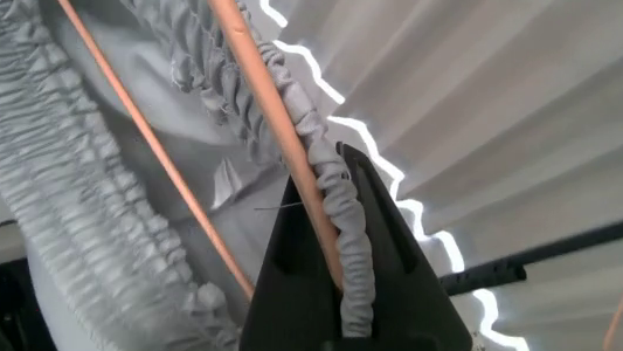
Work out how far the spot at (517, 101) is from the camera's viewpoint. approx. 42.9 inches
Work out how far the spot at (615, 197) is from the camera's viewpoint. approx. 39.7 inches
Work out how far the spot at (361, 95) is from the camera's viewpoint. approx. 58.5 inches
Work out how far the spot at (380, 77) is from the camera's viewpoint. approx. 55.2 inches
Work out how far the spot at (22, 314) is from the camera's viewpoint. approx. 27.3 inches
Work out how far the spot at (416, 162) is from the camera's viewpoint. approx. 57.0 inches
